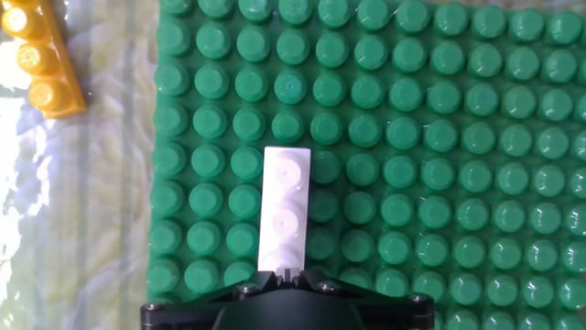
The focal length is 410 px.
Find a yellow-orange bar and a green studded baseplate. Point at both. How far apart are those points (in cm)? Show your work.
Yellow-orange bar: at (29, 23), depth ≈ 34.3 cm
Green studded baseplate: at (426, 93), depth ≈ 34.3 cm
Difference across the image ≈ 33.3 cm
Depth difference = 34.3 - 34.3 = 0.0 cm
Distance = √(difference across the image² + depth difference²) = √(33.3² + 0.0²) = 33.3 cm
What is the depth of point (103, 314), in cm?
39.2
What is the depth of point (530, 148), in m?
0.348
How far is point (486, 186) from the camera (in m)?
0.342
